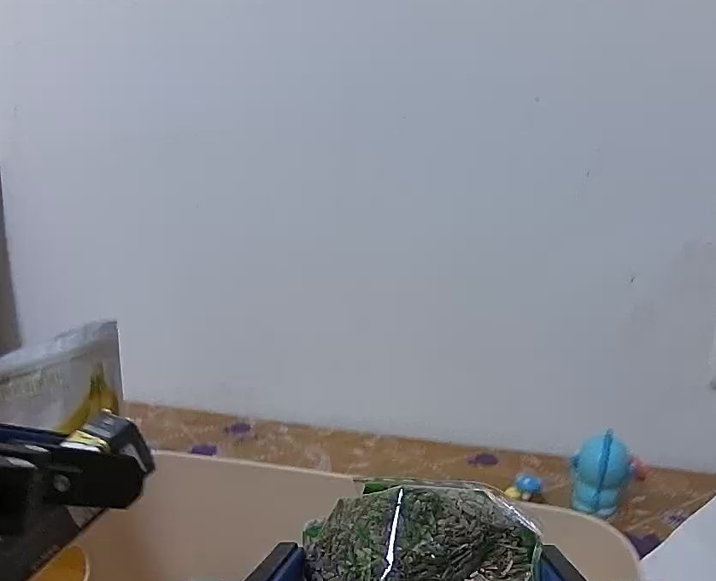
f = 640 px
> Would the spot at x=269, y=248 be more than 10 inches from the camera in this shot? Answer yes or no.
Yes.
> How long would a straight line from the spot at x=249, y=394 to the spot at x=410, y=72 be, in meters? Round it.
~0.36 meters
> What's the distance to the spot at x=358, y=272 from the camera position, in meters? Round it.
Depth: 0.59 meters.
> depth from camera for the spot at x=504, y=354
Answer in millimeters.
I'd estimate 571 millimeters.
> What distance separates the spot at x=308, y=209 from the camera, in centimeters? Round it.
Roughly 59 centimeters.
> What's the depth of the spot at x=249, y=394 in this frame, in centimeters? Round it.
Somewhere near 66 centimeters.
